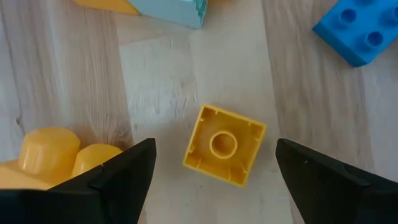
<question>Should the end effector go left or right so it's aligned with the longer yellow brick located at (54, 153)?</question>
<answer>left</answer>
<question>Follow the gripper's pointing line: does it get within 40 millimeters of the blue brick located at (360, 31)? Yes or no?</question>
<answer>no</answer>
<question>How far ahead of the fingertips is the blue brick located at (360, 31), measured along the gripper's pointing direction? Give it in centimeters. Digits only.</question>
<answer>1.0</answer>
